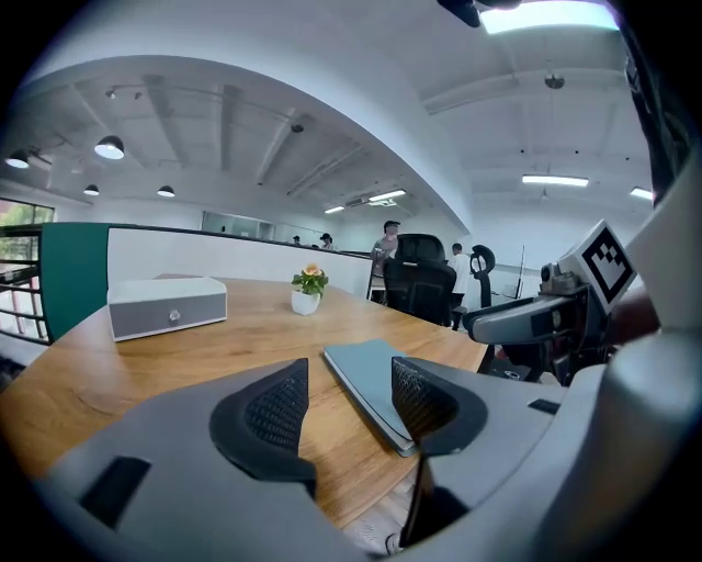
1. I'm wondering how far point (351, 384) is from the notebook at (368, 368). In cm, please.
5.2cm
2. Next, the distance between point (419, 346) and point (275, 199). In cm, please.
608.5cm
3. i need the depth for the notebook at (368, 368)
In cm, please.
26.7cm
